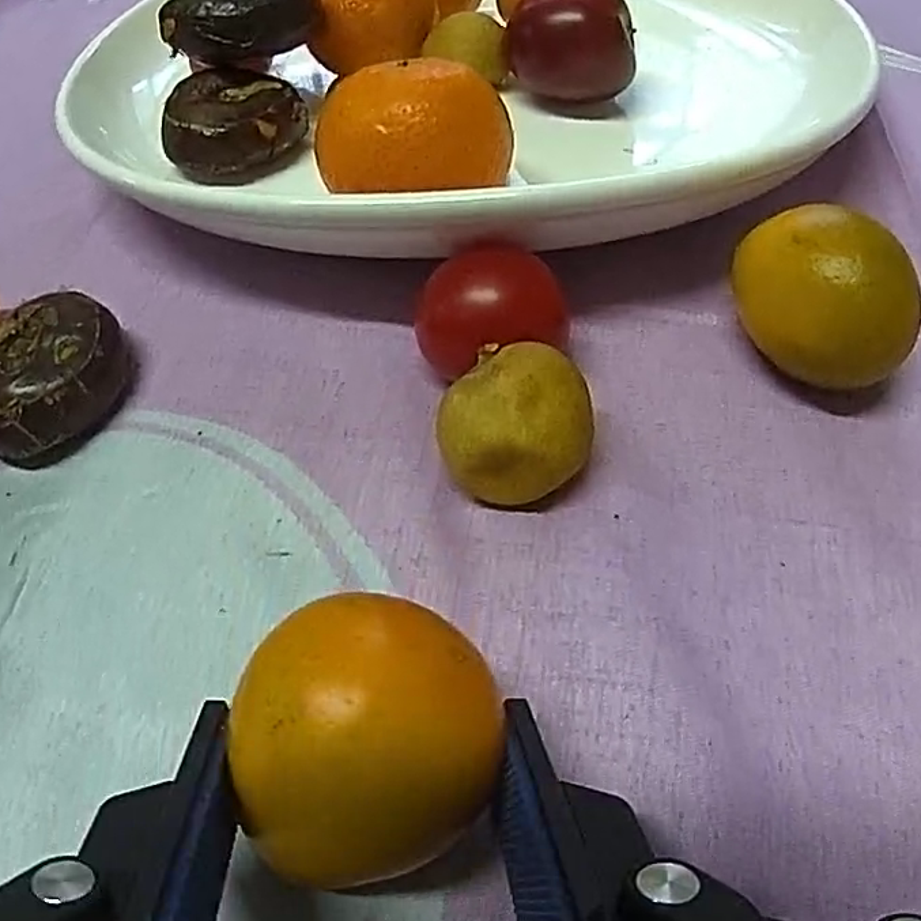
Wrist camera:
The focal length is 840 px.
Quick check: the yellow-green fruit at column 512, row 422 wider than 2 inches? no
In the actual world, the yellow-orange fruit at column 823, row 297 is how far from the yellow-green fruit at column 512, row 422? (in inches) 2.6 inches
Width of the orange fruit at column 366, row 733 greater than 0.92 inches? yes
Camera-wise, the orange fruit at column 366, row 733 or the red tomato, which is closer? the orange fruit
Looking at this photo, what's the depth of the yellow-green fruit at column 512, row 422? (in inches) 5.4 inches
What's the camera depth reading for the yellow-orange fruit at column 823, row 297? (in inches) 5.4 inches
